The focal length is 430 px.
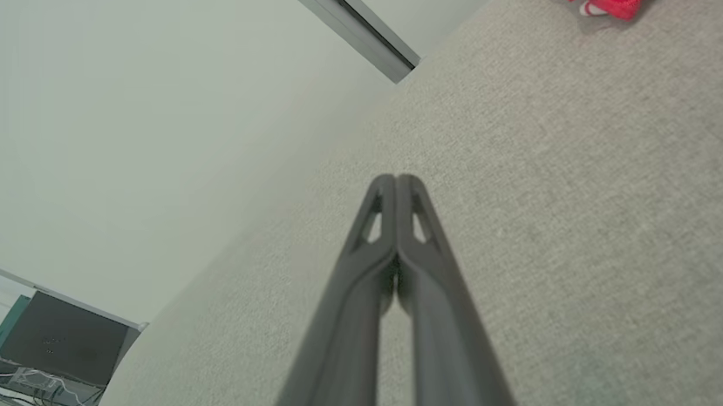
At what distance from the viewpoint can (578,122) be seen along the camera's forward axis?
200 millimetres

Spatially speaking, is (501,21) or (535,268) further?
(501,21)

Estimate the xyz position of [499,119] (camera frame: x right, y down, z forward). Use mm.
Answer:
(83, -50, 248)

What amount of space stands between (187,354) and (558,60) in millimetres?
423

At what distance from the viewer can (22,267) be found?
1.097m

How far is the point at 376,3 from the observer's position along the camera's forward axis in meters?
0.658

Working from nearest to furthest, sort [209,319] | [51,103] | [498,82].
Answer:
[498,82], [209,319], [51,103]

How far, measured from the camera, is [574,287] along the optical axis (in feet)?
0.538

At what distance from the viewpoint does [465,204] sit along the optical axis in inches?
9.20

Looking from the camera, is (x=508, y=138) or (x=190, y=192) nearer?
(x=508, y=138)

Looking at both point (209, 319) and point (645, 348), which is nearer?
point (645, 348)

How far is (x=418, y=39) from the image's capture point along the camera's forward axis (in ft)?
2.292

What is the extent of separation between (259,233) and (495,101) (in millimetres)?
314

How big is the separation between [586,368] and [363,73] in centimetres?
65.5

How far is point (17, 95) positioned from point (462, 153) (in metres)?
0.847

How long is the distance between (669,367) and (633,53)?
147mm

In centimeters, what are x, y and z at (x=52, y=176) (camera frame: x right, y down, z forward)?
(-61.0, -5.5, 89.3)

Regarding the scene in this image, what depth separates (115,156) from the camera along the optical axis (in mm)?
856

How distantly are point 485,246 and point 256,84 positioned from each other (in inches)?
24.97

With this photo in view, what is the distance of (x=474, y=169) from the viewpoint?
0.795ft

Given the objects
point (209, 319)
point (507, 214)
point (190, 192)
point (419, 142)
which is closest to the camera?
point (507, 214)

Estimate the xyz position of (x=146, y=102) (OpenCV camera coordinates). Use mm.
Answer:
(-375, -179, 774)

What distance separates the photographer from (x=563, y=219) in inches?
7.12
